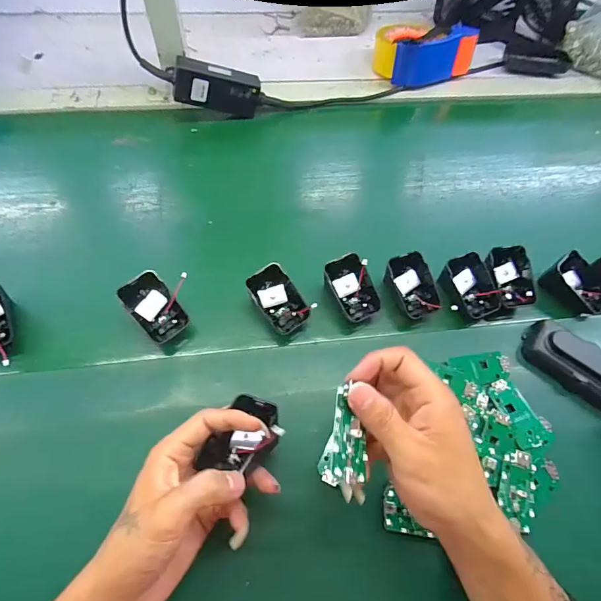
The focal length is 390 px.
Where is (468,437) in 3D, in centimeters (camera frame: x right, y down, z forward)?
(11.1, 9.1, 25.6)

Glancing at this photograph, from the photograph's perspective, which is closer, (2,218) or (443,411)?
(443,411)

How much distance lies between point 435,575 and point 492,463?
0.10 metres

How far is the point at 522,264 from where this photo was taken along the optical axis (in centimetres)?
43.3

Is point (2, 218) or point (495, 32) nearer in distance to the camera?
point (2, 218)

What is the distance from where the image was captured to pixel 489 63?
0.70 metres

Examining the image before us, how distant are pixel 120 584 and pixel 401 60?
70.8 cm

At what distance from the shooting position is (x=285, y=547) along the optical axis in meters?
0.32

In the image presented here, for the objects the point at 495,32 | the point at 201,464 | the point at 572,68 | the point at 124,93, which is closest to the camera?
the point at 201,464

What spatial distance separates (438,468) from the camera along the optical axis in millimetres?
240

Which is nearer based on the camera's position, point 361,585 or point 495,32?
point 361,585

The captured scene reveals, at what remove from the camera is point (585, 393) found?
0.38m

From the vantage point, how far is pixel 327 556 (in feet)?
1.04

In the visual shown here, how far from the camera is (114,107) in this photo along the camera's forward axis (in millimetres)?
586

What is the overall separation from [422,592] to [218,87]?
605 mm

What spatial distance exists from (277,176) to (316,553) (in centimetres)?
62.1

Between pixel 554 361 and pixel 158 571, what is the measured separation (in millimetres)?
387

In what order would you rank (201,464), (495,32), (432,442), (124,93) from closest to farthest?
(432,442)
(201,464)
(124,93)
(495,32)

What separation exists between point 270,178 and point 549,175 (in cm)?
45.9

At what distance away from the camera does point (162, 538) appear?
0.23 metres

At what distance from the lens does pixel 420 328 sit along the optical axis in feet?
1.39

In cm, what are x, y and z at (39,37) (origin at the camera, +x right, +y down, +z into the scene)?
(-44.0, -44.2, 65.3)

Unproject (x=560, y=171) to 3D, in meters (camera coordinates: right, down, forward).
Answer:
(0.378, -0.188, 0.562)
